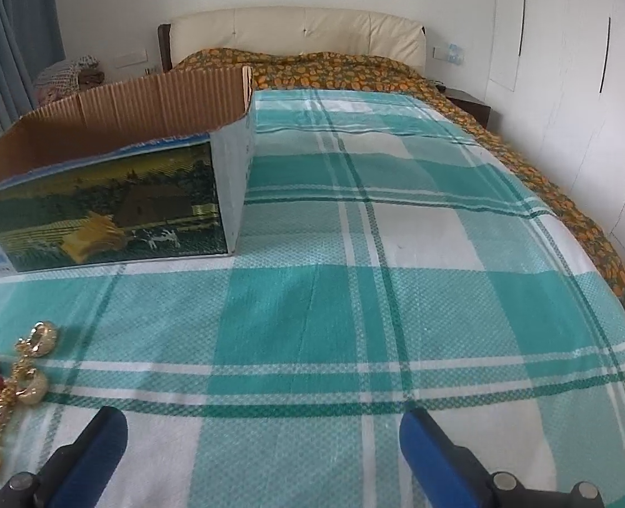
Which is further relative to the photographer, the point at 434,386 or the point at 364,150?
the point at 364,150

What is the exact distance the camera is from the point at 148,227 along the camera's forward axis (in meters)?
0.196

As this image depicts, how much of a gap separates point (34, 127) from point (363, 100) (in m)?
0.498

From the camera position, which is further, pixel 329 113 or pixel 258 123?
pixel 329 113

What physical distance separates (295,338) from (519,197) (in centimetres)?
28.6

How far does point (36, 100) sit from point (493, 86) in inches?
119.16

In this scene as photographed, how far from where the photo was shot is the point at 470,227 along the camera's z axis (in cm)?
26.0

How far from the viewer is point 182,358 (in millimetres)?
156

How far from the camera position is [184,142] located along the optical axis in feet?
0.540

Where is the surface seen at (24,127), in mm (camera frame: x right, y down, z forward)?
(-331, -174, 281)

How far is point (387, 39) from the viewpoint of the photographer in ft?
6.214

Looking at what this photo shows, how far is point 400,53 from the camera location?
194.7 centimetres

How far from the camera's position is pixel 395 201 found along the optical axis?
0.916ft

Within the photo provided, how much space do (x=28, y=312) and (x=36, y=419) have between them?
0.296 ft

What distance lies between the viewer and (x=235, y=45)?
5.946 ft

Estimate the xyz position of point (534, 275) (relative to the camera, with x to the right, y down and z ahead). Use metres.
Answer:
(0.171, 0.009, 0.221)

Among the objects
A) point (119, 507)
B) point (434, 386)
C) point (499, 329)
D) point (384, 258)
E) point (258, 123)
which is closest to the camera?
point (119, 507)

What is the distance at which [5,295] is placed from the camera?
0.183 m

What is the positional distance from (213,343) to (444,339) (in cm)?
12.5

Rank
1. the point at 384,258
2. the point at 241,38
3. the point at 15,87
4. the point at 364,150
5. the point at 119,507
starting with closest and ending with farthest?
the point at 119,507 → the point at 384,258 → the point at 364,150 → the point at 15,87 → the point at 241,38

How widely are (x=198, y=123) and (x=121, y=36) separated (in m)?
2.314

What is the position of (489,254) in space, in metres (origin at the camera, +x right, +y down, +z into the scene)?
(0.135, -0.004, 0.236)
